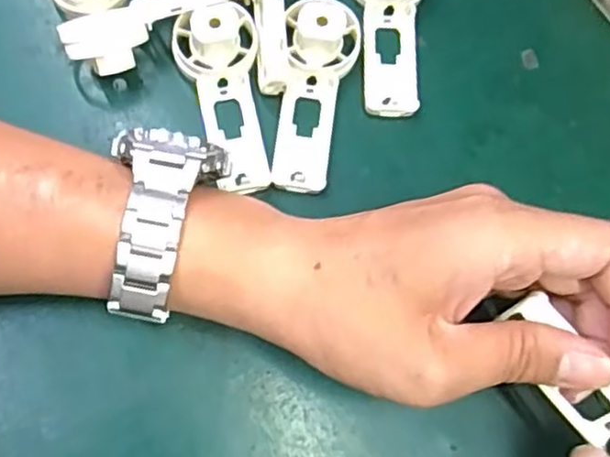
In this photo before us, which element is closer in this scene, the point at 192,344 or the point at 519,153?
the point at 192,344

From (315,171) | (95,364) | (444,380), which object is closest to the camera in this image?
(444,380)

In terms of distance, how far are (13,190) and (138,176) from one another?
45 millimetres

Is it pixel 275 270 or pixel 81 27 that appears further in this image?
pixel 81 27

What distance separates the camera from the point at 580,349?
254mm

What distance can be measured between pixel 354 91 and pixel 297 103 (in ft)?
0.090

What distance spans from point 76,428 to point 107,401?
0.016 metres

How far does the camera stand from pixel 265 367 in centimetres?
30.5

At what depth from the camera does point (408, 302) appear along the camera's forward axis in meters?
0.242

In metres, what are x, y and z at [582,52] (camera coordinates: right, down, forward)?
(0.138, -0.088, 0.368)

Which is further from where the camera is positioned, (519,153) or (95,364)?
(519,153)

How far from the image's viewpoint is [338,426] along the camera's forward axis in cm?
30.4

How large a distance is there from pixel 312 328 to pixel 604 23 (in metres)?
0.239

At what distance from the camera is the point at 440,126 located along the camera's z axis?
34.5cm

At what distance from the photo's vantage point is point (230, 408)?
0.298m

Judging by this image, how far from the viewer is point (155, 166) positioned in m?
0.260

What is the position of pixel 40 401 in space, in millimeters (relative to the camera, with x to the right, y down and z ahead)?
(-110, 72, 290)

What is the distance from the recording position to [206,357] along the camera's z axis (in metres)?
0.302

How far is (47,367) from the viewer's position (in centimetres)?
29.4

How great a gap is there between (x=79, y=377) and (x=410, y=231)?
0.151 m

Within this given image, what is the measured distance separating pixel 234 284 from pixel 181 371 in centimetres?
6.6

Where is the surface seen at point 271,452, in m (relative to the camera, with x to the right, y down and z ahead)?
(-0.014, 0.093, 0.297)

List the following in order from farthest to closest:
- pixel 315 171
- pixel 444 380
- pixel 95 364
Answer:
pixel 315 171 > pixel 95 364 > pixel 444 380
